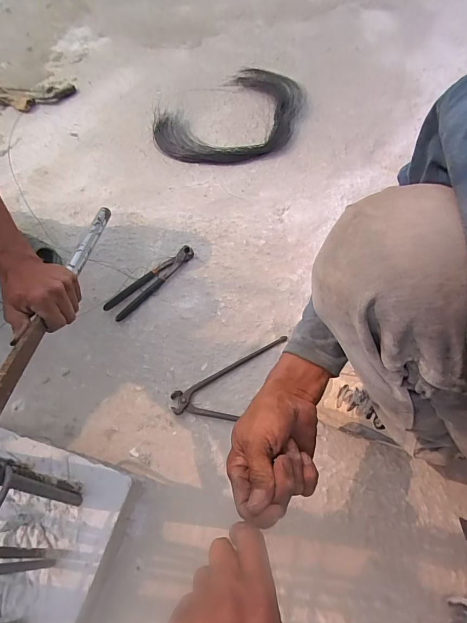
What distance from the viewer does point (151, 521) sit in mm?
532

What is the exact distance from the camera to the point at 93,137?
113.6 cm

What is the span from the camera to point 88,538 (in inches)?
18.69

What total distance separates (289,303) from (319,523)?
0.39 m

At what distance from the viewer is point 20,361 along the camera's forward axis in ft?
1.36

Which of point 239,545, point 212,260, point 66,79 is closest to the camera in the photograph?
point 239,545

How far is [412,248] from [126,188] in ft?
2.94

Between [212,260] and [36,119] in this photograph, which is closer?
[212,260]

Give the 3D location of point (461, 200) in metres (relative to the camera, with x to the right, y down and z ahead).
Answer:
(0.125, -0.061, 0.197)

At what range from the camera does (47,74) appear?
146.0 centimetres

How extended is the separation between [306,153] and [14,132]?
90.9 cm

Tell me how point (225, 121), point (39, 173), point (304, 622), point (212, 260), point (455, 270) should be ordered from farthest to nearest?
point (225, 121) > point (39, 173) > point (212, 260) > point (304, 622) > point (455, 270)

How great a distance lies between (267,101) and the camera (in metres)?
1.16

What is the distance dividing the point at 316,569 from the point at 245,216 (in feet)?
2.32

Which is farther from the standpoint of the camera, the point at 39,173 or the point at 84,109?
the point at 84,109

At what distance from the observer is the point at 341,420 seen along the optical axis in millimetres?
565

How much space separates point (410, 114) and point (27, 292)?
3.929 feet

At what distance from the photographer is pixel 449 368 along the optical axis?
0.23 meters

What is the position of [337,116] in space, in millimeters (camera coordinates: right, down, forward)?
(312, -582, 1076)

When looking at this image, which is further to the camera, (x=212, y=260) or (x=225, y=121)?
(x=225, y=121)

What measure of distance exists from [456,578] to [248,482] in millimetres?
371

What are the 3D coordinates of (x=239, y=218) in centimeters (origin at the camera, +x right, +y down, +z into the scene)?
(1.5, -22.9, 88.0)

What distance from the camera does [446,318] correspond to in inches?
7.99
